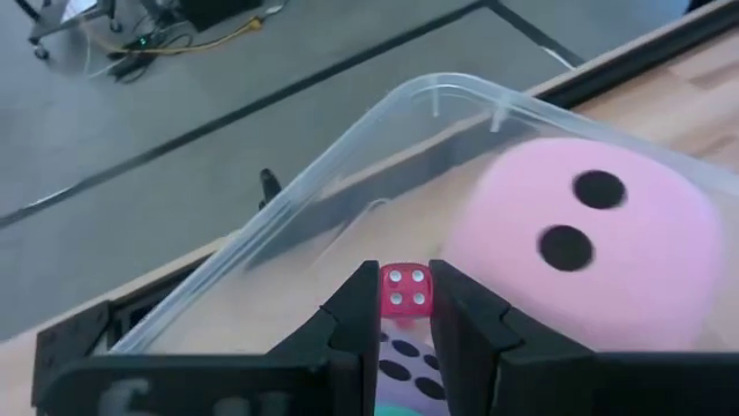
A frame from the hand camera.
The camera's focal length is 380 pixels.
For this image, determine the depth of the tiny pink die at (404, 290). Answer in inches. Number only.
3.9
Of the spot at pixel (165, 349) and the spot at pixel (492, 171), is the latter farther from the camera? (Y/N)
N
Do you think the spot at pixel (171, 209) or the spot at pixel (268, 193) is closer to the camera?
spot at pixel (268, 193)
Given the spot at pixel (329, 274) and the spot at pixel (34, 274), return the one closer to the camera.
spot at pixel (329, 274)
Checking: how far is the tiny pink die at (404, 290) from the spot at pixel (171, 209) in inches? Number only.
66.1
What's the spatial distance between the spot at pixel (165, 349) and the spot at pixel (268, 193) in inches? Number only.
5.9
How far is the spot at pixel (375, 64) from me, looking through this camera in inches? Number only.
72.3
